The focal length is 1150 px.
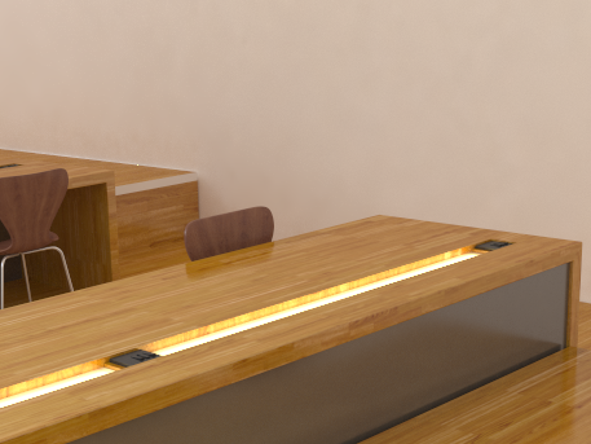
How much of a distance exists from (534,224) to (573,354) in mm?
1842

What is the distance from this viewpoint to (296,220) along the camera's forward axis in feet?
20.3

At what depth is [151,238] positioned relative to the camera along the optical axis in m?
6.43

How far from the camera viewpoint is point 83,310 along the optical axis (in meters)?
2.84

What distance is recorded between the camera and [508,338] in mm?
3281

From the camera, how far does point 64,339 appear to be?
2.59 meters

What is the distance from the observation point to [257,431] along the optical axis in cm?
252

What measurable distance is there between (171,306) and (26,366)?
54 cm

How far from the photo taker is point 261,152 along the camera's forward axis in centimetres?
628

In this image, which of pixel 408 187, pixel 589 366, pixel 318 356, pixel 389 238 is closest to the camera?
pixel 318 356

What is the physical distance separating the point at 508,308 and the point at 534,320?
0.52 ft

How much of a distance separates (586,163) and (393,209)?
3.46 ft

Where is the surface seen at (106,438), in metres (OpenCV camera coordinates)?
(-0.37, 0.42, 2.19)

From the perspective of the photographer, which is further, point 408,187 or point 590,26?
point 408,187

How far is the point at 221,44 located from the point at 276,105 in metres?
0.50

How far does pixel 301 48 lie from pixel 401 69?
2.09 ft

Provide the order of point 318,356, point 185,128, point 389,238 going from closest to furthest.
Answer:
1. point 318,356
2. point 389,238
3. point 185,128

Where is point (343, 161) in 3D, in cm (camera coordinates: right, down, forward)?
(24, -31, 591)

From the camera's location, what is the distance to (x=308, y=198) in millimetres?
6107

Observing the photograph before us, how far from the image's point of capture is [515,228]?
5303mm

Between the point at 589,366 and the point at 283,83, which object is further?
the point at 283,83

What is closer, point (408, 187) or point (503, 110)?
point (503, 110)

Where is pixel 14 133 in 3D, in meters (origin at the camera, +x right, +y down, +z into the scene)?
(-1.92, -0.60, 7.81)
